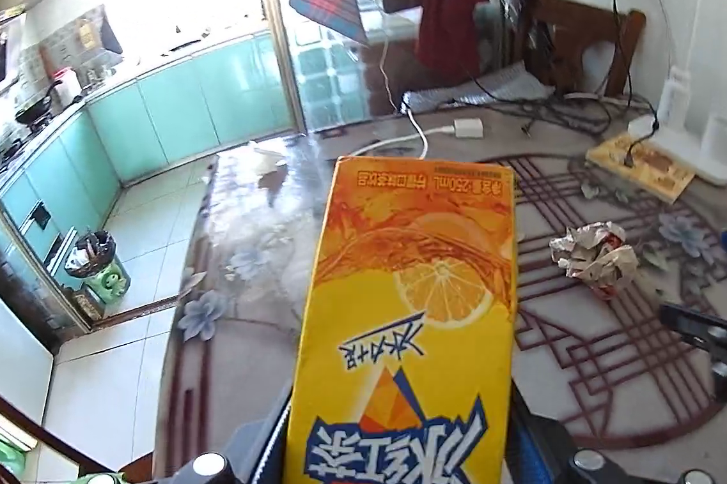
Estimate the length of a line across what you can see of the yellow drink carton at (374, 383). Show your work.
Real size ≈ 5.3 cm
Edges: (296, 374), (508, 399)
Size in pixels = √((508 − 296)² + (399 − 374)²) = 213 px
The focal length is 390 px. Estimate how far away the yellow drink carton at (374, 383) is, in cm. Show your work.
Distance from the camera = focal length × real size / size in pixels = 390 × 5.3 / 213 = 9.7 cm
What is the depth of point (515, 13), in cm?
89.6
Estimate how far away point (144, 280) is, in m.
1.58
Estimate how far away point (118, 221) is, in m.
2.00
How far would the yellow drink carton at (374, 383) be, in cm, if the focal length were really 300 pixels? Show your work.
Distance from the camera = focal length × real size / size in pixels = 300 × 5.3 / 213 = 7.5 cm
